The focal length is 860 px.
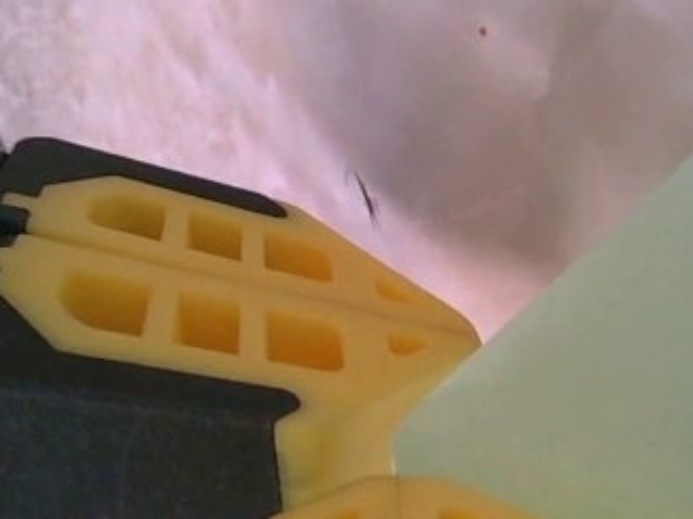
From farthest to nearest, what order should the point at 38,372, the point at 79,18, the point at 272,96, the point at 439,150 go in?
the point at 79,18 → the point at 272,96 → the point at 439,150 → the point at 38,372

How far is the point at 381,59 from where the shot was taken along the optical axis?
0.16 m

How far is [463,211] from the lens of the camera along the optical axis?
15.3 centimetres

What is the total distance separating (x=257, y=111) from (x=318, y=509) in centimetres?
14.4

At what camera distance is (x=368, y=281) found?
12.1 cm

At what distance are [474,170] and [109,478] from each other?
83 mm

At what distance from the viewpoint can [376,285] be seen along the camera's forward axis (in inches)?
4.76

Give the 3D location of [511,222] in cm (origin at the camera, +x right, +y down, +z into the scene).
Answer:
(2.8, -0.6, 14.3)

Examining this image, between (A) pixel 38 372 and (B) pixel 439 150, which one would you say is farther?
(B) pixel 439 150

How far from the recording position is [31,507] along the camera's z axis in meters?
0.09

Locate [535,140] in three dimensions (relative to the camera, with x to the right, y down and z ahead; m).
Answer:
(0.030, -0.019, 0.134)

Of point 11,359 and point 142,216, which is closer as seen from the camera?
point 11,359

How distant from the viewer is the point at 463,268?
0.16 meters

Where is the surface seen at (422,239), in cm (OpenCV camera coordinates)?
(1.5, -0.4, 16.6)

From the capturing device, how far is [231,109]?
22.5 cm

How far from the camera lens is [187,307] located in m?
0.10

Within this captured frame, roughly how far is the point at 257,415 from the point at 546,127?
68 mm

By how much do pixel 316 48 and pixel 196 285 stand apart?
0.300 feet

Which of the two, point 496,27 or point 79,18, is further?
point 79,18

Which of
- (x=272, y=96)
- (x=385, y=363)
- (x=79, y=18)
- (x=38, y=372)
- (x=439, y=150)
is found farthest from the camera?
(x=79, y=18)

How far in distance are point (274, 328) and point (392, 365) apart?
15 mm

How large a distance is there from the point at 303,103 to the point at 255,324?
9.9 centimetres

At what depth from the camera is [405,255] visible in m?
0.17
